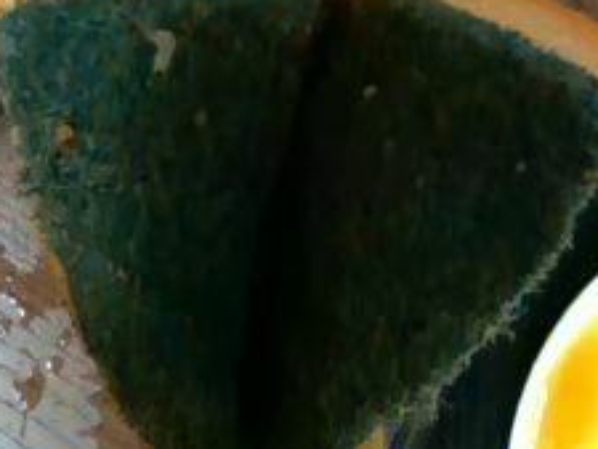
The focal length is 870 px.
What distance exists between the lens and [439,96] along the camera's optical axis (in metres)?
0.07

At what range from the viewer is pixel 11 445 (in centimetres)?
22.9

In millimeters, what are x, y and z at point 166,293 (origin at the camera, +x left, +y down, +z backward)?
(11, 6, -70)

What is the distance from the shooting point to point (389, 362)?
72 mm

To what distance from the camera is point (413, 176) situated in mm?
69

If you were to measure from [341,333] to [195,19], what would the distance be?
0.03 meters

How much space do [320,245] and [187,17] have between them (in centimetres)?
2.2

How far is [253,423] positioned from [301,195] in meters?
0.02

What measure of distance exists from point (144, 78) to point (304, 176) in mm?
16

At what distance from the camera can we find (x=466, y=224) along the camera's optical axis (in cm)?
6.9

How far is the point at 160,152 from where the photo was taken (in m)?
0.07

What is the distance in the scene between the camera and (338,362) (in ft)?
0.24

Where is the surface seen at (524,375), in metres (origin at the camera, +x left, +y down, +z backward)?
(-0.061, 0.041, -0.242)

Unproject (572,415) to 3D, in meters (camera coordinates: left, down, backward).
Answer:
(-0.076, 0.053, -0.250)

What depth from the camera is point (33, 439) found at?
0.23m

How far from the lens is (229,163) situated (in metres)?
0.07
